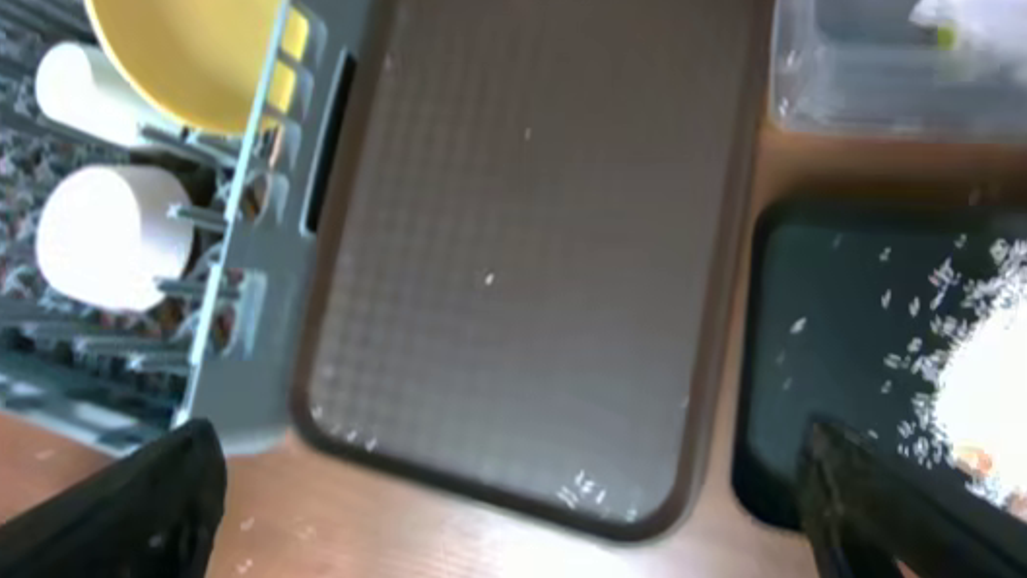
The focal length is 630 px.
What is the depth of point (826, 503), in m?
0.094
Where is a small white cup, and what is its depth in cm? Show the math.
Pixel: (111, 243)
Opposite edges: (37, 238), (193, 238)
Apparent size = 193 - 37 = 156 px
Actual size ≈ 11.4 cm
Depth = focal length · actual size / apparent size = 630 · 11.4 / 156 = 46.0 cm
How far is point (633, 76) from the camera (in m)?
0.445
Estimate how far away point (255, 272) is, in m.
0.440
